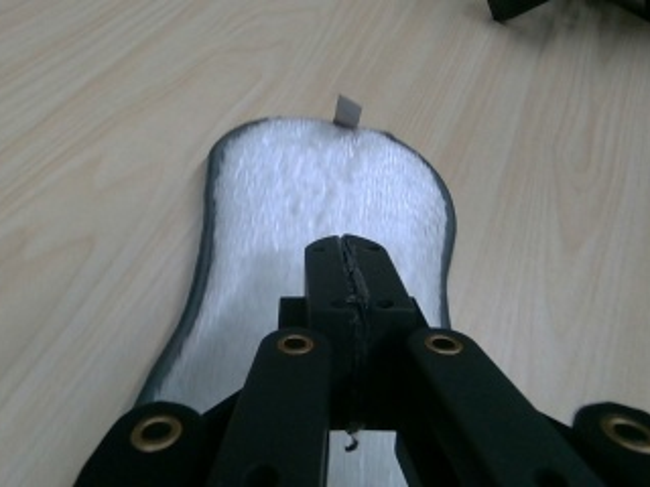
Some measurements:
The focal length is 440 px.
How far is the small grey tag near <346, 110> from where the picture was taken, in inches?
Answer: Around 7.8 in
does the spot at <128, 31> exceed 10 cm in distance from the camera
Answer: Yes
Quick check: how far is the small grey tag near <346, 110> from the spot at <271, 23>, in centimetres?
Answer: Around 8.1 cm
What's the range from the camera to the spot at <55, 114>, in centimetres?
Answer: Around 17.7 cm
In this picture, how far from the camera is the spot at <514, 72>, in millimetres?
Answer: Around 258 mm
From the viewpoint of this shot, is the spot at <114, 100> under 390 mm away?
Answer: Yes
